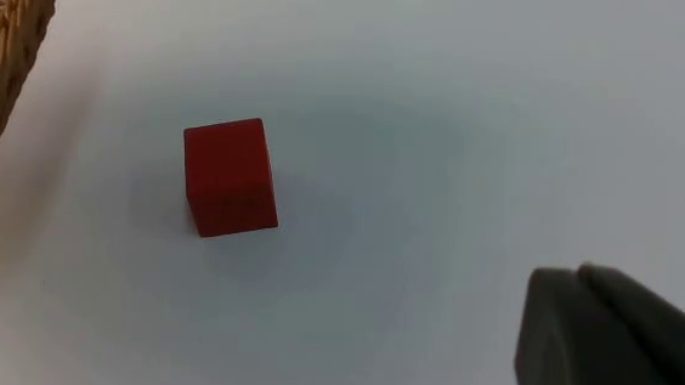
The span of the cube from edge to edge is 49 mm.
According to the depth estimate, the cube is 423 mm from the camera.
